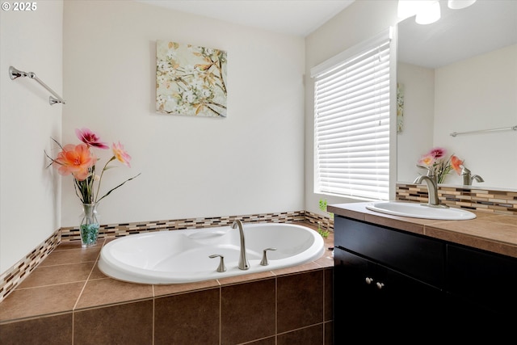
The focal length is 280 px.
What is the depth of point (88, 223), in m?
2.025
